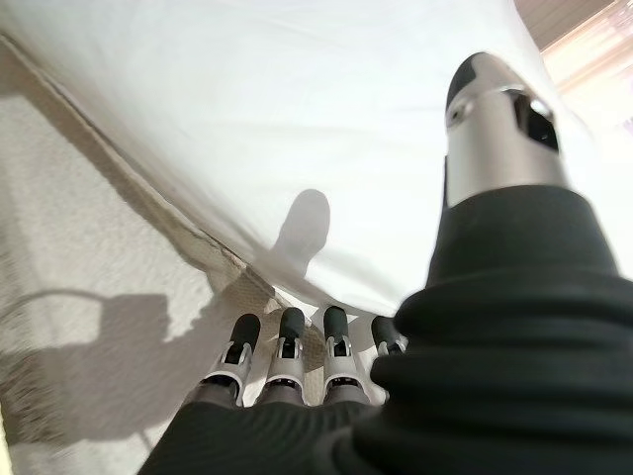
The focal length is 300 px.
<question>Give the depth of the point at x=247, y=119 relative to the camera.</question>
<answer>It's about 17.0 cm away.</answer>
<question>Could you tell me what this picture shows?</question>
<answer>A black and silver robotic hand reaches toward the edge of a large piece of white fabric, with a pale, textured surface beside it.</answer>
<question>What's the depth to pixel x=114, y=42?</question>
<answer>Estimated at 16.2 cm.</answer>
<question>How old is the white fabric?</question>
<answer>I can't tell its age from a photo.</answer>
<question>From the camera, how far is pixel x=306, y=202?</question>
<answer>16.4 cm or so.</answer>
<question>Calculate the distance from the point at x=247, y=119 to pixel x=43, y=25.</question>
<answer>Approximately 12.1 cm.</answer>
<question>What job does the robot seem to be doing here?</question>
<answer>Handling white fabric</answer>
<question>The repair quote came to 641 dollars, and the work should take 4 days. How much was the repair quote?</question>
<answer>The repair quote was 641 dollars.</answer>
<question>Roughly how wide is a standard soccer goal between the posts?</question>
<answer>A standard soccer goal is about 7.32 meters wide, or 8 yards.</answer>
